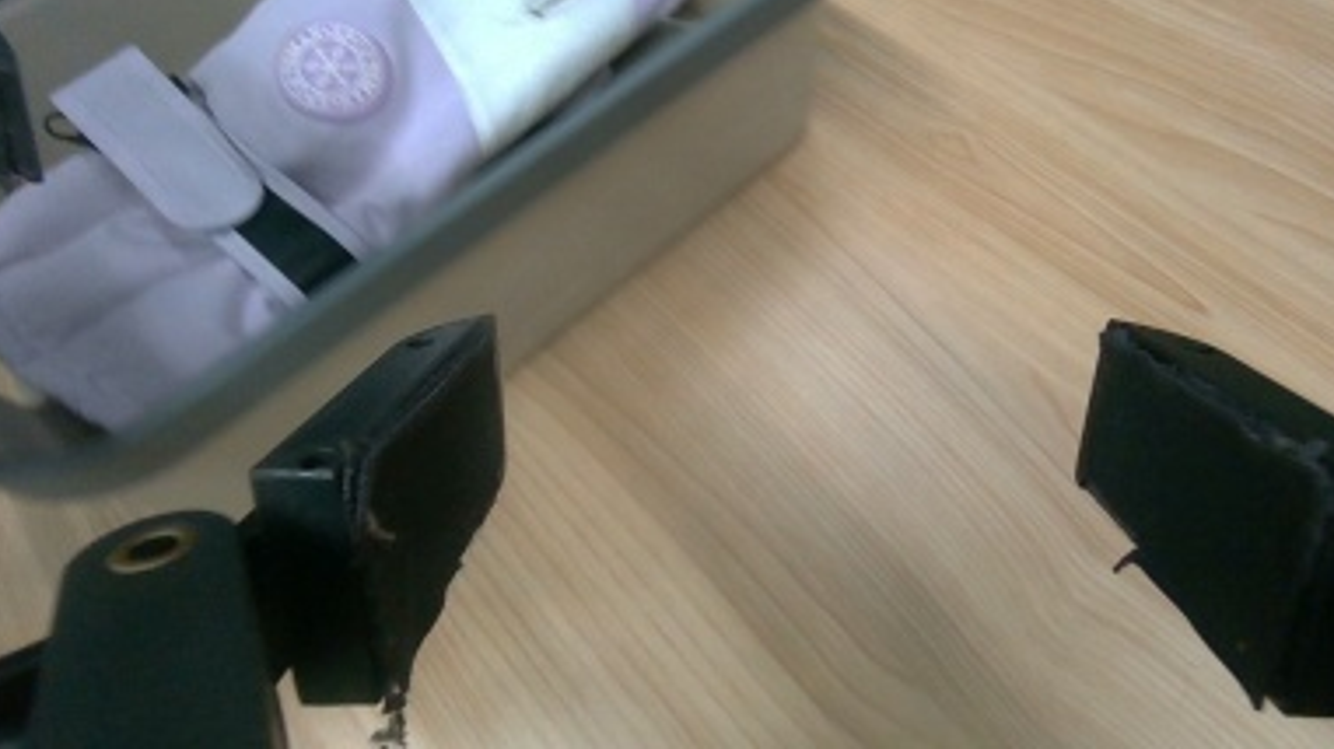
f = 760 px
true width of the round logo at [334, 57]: 0.029 metres.
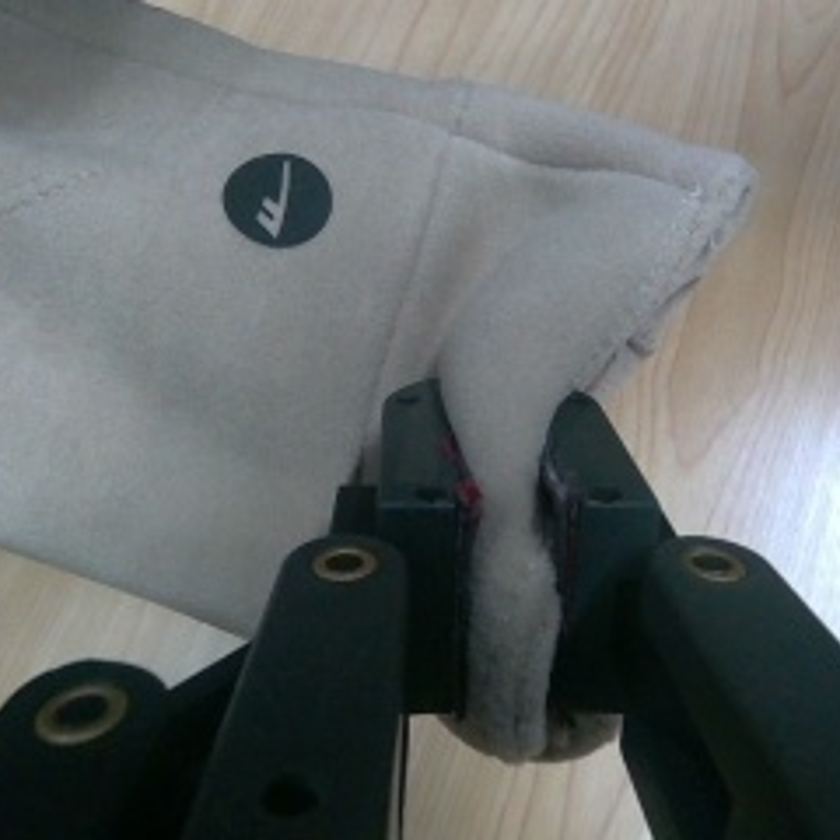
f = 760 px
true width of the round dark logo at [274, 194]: 0.022 metres.
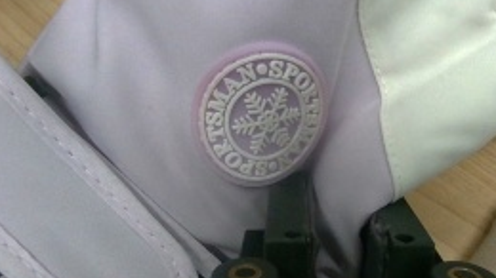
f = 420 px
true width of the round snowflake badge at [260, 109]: 0.027 metres.
